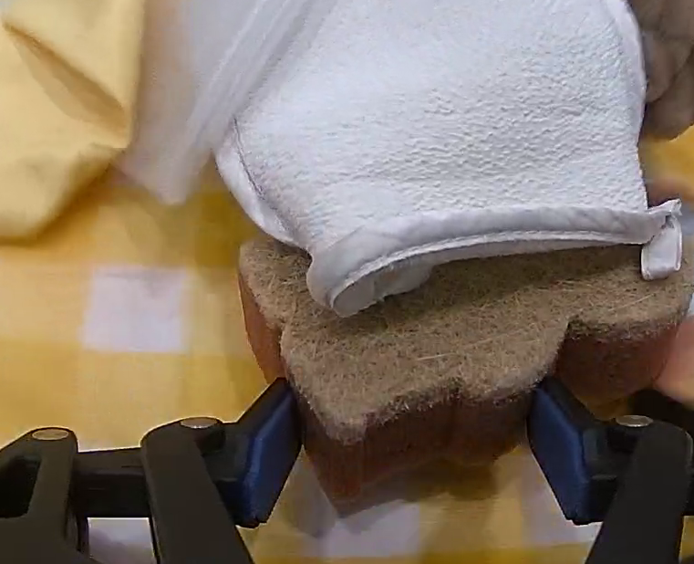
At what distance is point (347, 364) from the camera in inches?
5.33

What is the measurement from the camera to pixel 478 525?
0.585ft

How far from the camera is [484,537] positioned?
0.580ft

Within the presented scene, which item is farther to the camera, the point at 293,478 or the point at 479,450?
the point at 293,478

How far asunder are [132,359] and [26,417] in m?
0.04

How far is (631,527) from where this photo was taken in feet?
0.24

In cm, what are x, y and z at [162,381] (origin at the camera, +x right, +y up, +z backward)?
(-5.1, -2.8, -18.3)

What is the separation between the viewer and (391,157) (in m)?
0.15

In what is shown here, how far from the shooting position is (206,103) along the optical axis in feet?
0.55

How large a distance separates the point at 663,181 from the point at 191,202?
182mm

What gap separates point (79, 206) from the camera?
203 mm

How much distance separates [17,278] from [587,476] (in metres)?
0.17

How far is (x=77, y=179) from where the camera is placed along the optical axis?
0.20 meters

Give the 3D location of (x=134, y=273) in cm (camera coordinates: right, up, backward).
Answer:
(-6.4, 0.2, -19.7)

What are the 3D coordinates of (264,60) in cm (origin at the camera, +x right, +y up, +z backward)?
(-2.1, 5.5, -16.4)

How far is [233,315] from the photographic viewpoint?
0.645 ft

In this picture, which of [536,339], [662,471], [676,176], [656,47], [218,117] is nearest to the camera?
[662,471]

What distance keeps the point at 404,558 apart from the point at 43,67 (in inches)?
7.47

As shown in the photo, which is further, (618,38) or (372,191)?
(618,38)

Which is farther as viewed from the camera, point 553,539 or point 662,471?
point 553,539

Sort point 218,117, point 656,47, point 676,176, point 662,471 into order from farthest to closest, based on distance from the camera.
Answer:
1. point 676,176
2. point 656,47
3. point 218,117
4. point 662,471

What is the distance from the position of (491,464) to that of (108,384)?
110 millimetres

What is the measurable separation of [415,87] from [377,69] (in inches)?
0.43
